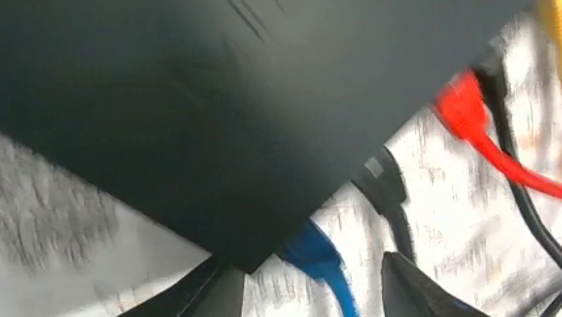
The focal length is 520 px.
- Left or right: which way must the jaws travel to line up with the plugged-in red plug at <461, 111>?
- Right
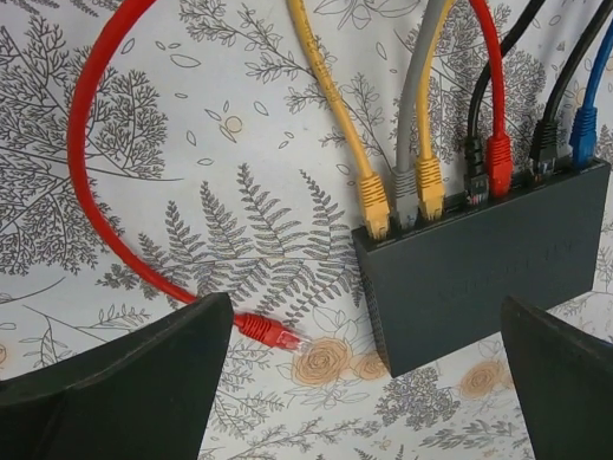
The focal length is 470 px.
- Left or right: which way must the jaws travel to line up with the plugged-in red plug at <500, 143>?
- Right
